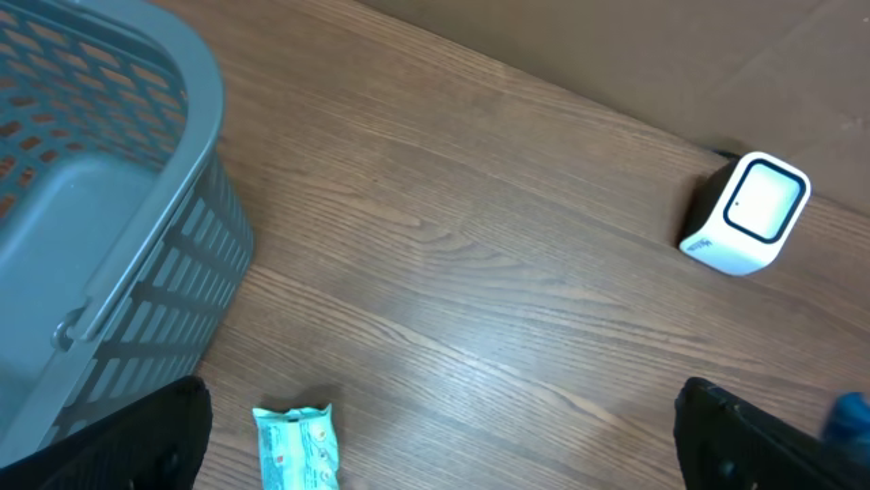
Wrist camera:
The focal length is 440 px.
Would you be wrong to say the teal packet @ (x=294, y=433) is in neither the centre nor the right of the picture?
No.
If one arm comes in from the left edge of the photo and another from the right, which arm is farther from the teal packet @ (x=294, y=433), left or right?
Right.
